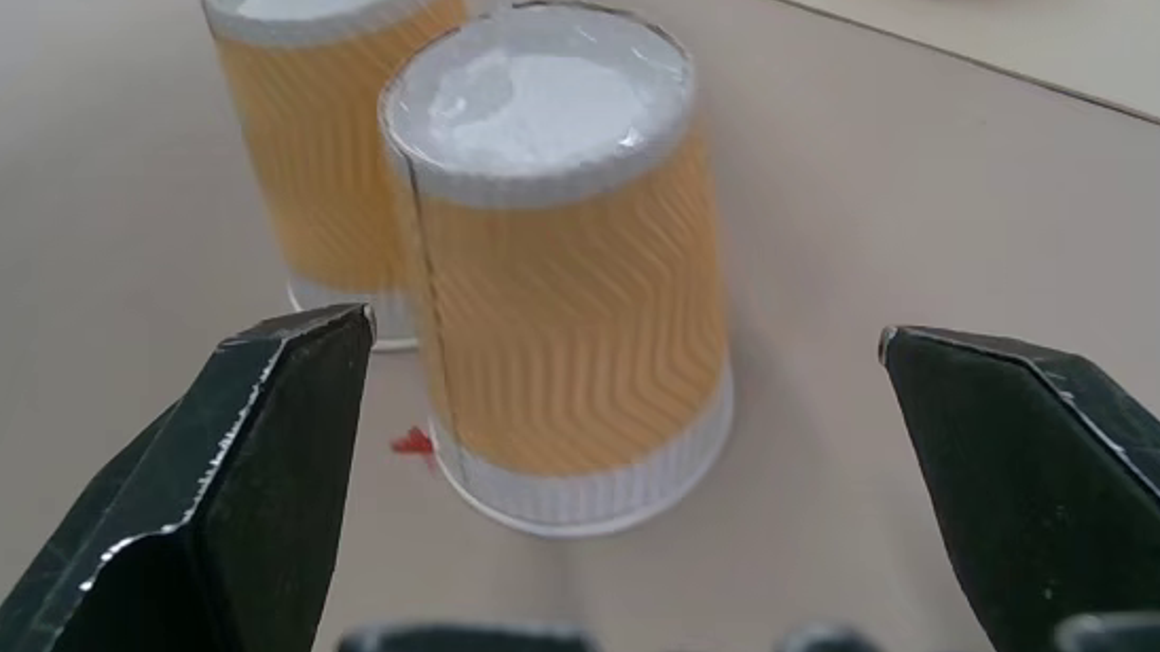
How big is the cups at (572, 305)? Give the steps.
Real span ~ 11.0 cm
Edges: (522, 4), (610, 532)
Apparent span = sqrt((610 - 522)**2 + (532 - 4)**2) = 535 px
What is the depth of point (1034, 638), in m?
0.073
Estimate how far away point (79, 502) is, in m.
0.061
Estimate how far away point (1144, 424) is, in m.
0.069
